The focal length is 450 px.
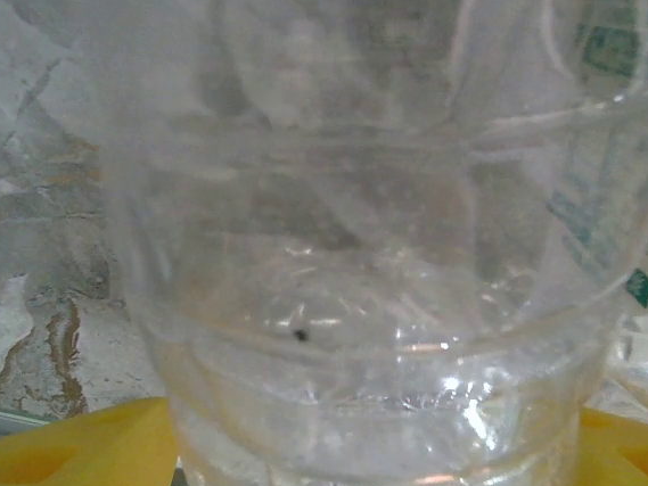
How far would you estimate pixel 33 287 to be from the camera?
10.6cm

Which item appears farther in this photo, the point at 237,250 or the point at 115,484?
the point at 237,250

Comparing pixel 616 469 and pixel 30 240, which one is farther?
pixel 30 240

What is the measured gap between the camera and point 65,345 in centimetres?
11.4

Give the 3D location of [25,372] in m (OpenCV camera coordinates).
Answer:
(-0.078, 0.034, 0.118)

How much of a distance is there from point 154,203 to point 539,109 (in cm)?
7.7

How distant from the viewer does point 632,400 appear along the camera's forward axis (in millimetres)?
119

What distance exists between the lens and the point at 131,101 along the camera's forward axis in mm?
86

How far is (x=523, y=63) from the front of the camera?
80 millimetres

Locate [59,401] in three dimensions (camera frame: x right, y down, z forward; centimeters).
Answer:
(-7.2, 4.3, 12.3)

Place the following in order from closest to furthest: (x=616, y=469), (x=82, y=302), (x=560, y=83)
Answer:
(x=616, y=469), (x=560, y=83), (x=82, y=302)

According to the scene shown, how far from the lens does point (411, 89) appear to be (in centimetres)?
8.0

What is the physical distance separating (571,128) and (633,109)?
0.013 metres

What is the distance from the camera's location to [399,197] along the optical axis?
0.088m

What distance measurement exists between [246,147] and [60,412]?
96mm

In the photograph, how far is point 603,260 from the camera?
0.096 metres

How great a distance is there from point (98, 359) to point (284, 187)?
2.76 inches
